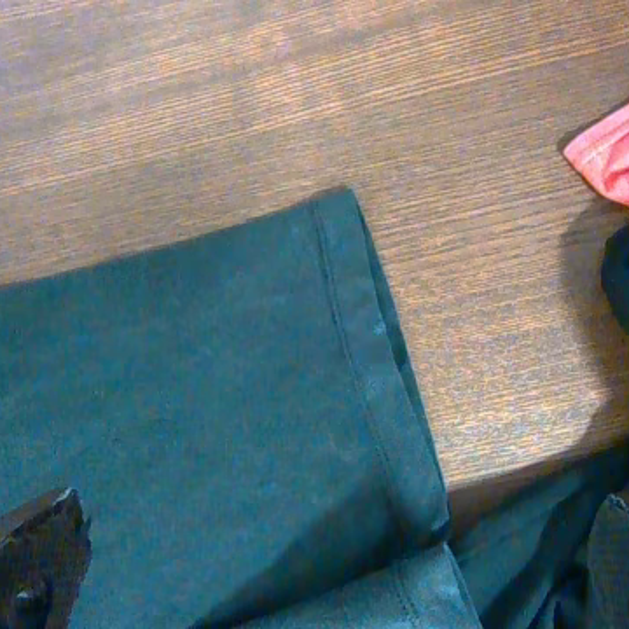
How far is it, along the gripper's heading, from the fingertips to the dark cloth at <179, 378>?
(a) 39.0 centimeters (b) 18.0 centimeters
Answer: b
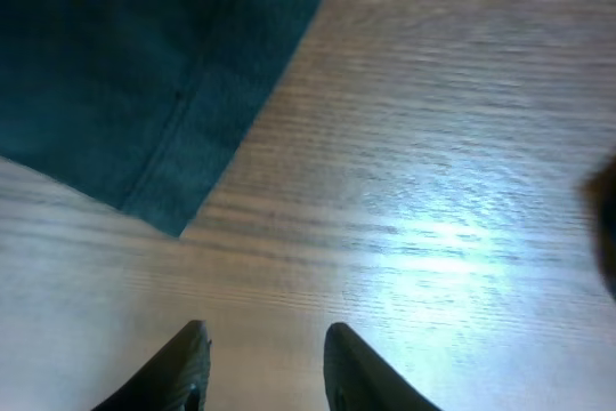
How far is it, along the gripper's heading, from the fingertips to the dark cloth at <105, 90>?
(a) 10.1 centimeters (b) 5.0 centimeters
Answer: b
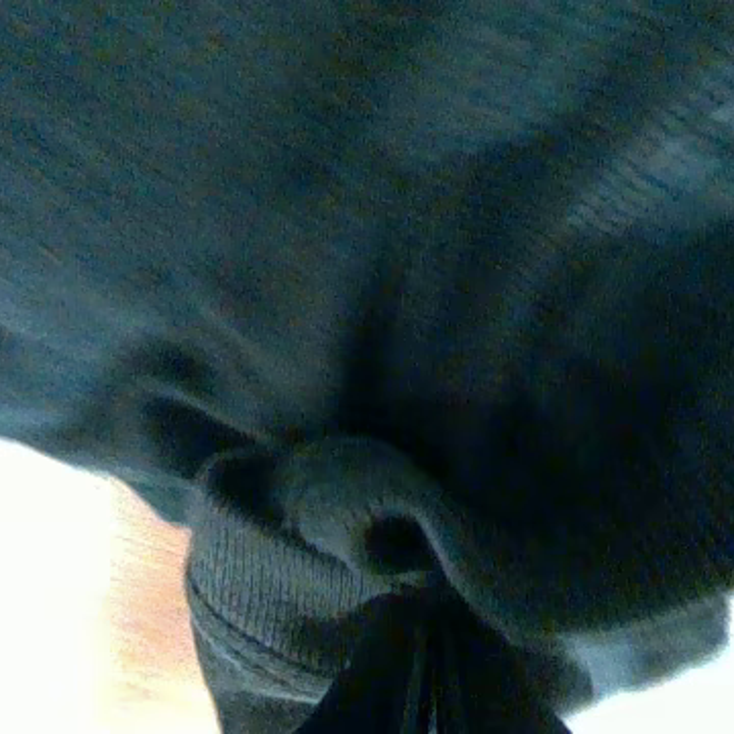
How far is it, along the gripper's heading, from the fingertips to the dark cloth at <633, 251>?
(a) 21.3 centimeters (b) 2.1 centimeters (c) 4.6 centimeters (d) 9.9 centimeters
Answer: c
